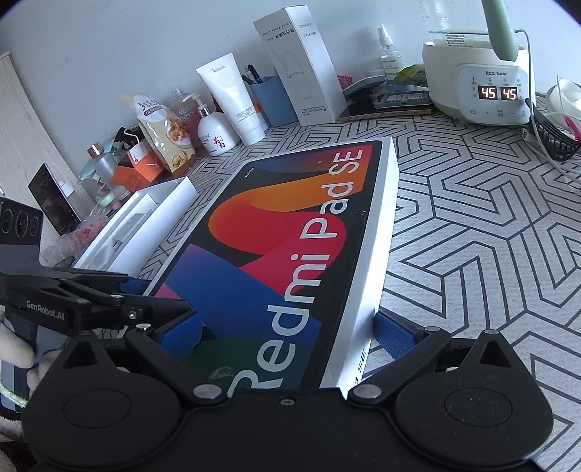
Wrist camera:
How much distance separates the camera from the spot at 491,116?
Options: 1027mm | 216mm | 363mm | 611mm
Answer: 216mm
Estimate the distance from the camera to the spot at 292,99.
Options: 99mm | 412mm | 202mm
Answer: 412mm
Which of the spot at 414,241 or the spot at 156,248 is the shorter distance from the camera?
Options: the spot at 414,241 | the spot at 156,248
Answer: the spot at 414,241
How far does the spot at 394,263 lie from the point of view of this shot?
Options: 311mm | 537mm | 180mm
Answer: 180mm
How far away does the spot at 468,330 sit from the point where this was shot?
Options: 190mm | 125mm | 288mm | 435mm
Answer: 125mm
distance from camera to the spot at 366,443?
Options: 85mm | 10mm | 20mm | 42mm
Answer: 42mm
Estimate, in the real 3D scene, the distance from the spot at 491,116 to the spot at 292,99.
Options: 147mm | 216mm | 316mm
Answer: 316mm
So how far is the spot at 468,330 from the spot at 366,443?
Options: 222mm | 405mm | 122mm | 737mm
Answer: 122mm
